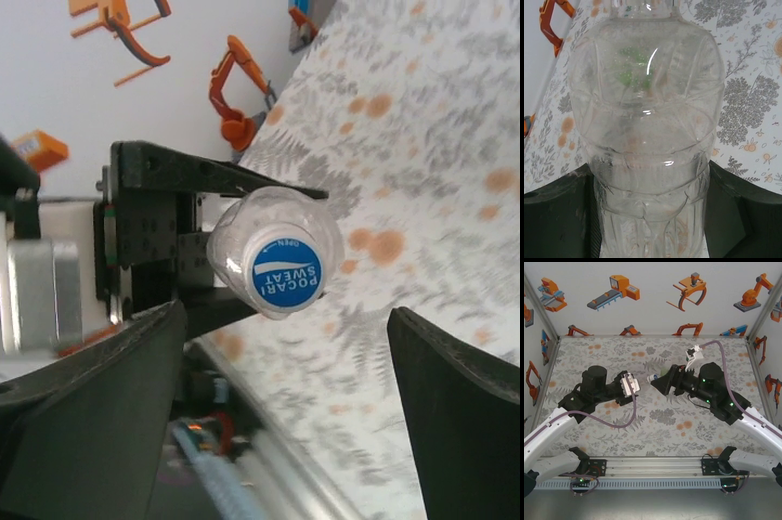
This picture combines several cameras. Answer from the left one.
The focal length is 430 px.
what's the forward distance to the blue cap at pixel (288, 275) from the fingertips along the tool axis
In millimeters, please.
9 millimeters
